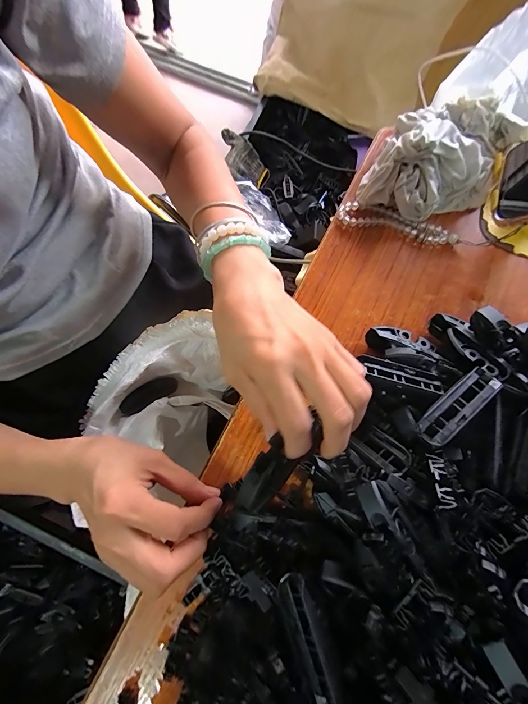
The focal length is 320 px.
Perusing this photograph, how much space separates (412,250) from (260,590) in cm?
31.3

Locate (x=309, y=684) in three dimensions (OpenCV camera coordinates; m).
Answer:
(0.027, 0.198, 0.189)

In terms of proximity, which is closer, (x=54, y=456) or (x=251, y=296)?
(x=251, y=296)

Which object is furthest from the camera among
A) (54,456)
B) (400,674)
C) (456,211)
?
(456,211)

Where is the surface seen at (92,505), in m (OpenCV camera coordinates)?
(-0.109, 0.098, 0.202)

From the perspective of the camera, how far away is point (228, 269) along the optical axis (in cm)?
22.1

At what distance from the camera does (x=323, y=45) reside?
72.5 cm

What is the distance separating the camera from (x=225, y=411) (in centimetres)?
42.9

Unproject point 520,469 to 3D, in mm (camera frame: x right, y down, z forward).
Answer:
(167, 77, 206)

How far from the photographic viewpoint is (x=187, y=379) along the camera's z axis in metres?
0.418

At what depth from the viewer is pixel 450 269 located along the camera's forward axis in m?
0.302

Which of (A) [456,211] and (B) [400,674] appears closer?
(B) [400,674]

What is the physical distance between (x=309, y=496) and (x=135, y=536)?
0.127 meters

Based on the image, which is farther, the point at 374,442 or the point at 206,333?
the point at 206,333

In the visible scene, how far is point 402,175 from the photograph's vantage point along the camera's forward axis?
289 mm

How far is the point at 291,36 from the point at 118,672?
115.1 cm

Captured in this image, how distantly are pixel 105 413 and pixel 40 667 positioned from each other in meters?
0.659

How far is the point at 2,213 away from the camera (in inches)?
7.95

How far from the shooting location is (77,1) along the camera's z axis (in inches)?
7.46

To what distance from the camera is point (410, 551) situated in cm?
18.2

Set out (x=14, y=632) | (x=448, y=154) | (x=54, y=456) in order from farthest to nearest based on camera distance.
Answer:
(x=14, y=632)
(x=448, y=154)
(x=54, y=456)

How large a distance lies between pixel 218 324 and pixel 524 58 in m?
0.577

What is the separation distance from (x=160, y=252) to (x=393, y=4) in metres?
0.783
